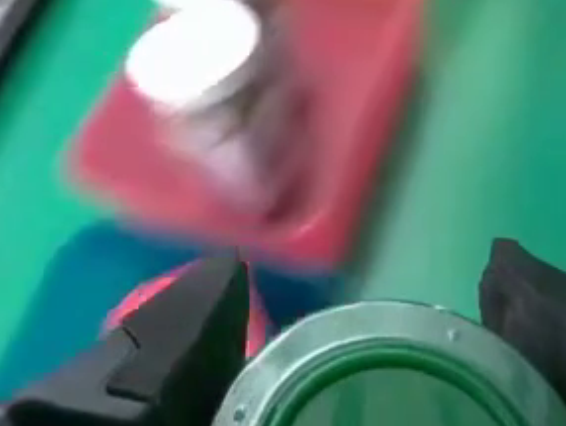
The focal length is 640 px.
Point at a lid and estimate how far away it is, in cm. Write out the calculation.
Position in the image: (188, 62)
Endpoints: (135, 87), (257, 26)
Size in the image = √((257 - 135)² + (87 - 26)²) = 136 px
Physical size ≈ 5.6 cm
Distance = focal length × physical size / size in the image = 640 × 5.6 / 136 = 26.4 cm
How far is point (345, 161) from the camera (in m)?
0.283
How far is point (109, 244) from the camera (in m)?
0.305
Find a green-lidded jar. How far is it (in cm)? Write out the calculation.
Position in the image: (390, 415)
Endpoints: (220, 408), (565, 408)
Size in the image = 565 - 220 = 345 px
Physical size ≈ 3.9 cm
Distance = focal length × physical size / size in the image = 640 × 3.9 / 345 = 7.2 cm
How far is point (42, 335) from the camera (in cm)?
28.4
